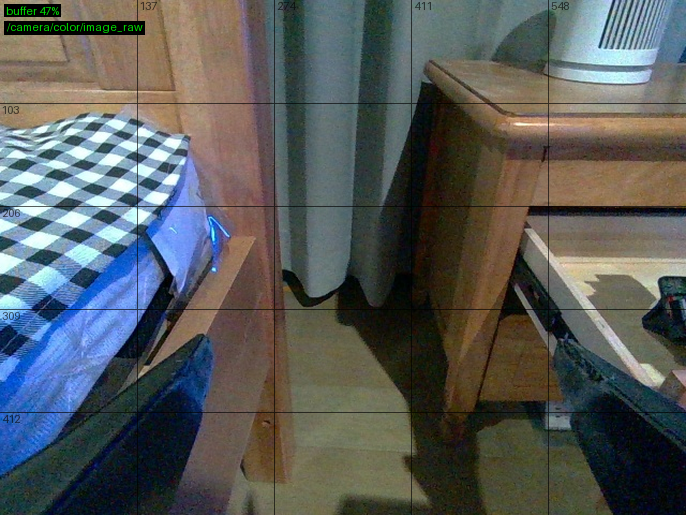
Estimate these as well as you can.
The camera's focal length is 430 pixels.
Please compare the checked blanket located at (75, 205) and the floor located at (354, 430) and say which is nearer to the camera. When the checked blanket located at (75, 205) and the floor located at (354, 430) are compared by distance to the camera, the closer is the checked blanket.
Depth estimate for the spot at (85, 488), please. The spot at (85, 488) lies at roughly 6.1 centimeters from the camera.
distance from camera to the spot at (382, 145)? The picture puts the spot at (382, 145) at a depth of 74.5 centimeters.
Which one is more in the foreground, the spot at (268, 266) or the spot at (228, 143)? The spot at (268, 266) and the spot at (228, 143) differ in depth, and the closer of them is the spot at (228, 143).
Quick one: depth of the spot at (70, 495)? The camera is separated from the spot at (70, 495) by 5.8 centimeters.
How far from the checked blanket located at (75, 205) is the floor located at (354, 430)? From the floor located at (354, 430) to the checked blanket located at (75, 205) it is 55.1 centimeters.
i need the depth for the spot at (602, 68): Seen from the camera, the spot at (602, 68) lies at a depth of 53.2 centimeters.
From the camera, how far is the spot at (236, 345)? The spot at (236, 345) appears at a camera distance of 33.6 centimeters.
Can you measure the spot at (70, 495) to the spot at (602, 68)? The distance from the spot at (70, 495) to the spot at (602, 68) is 65.9 centimeters.
